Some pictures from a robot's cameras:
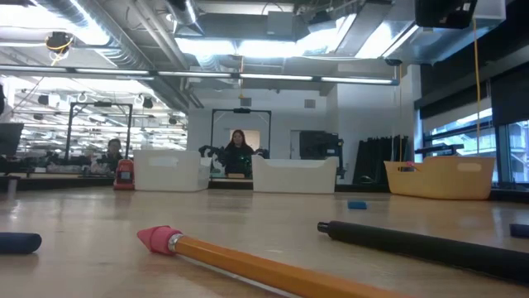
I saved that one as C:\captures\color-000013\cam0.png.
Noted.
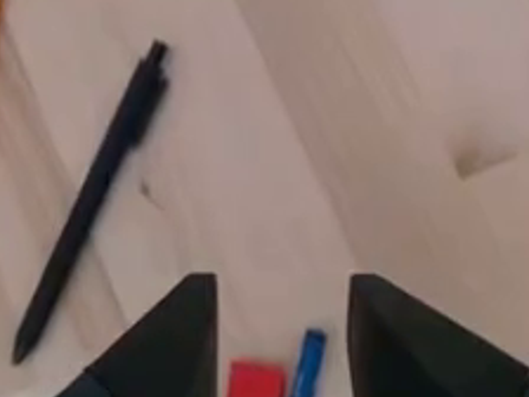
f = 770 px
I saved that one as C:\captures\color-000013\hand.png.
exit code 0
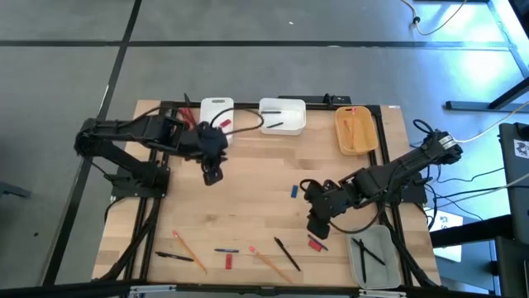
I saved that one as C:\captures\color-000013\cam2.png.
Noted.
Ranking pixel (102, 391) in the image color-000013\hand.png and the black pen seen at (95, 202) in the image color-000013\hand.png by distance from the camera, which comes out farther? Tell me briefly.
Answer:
The black pen seen at (95, 202) in the image color-000013\hand.png sits farther back.
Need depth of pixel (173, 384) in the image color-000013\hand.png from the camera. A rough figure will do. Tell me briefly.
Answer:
Its depth is about 71 mm.
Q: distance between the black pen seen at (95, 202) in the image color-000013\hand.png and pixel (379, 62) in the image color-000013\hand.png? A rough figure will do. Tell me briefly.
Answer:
It's about 123 mm.
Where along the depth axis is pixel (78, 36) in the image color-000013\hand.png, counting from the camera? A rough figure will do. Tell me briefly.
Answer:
The camera is 311 mm from pixel (78, 36) in the image color-000013\hand.png.
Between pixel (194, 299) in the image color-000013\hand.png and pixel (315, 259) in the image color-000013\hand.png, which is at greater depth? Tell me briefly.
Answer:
I think pixel (315, 259) in the image color-000013\hand.png.
